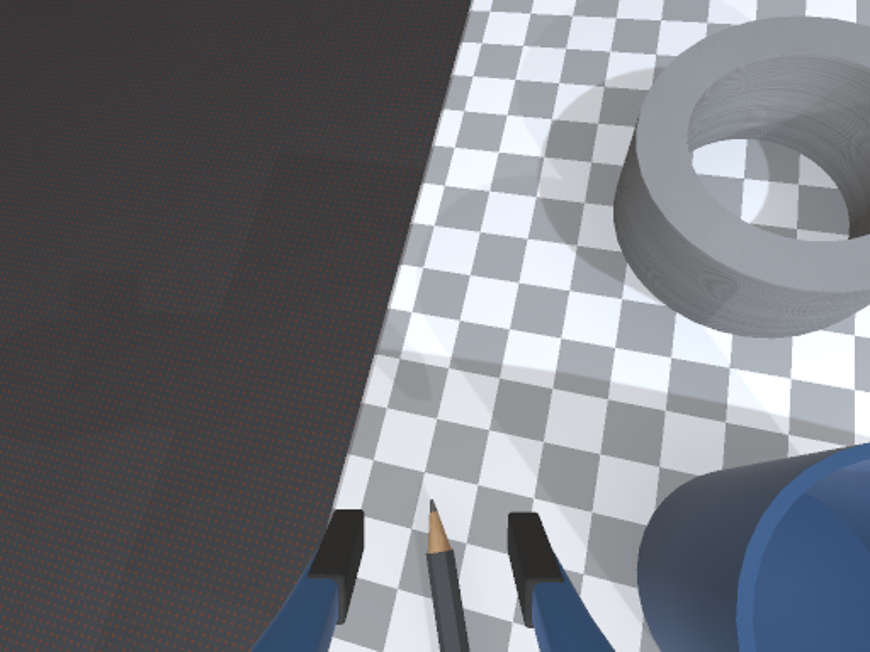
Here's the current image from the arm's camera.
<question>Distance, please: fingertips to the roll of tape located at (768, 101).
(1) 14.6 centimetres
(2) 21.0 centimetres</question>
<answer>(2)</answer>
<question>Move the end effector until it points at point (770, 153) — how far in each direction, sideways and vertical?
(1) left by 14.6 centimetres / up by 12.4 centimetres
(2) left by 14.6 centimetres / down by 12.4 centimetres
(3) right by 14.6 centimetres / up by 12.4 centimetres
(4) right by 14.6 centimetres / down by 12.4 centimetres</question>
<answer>(3)</answer>
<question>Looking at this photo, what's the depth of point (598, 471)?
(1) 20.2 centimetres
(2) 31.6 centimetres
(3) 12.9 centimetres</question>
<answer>(1)</answer>
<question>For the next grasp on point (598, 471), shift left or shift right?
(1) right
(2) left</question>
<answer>(1)</answer>
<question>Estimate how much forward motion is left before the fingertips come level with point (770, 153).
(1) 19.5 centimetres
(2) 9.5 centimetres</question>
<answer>(2)</answer>
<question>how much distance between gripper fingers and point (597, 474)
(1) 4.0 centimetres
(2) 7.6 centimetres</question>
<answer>(2)</answer>
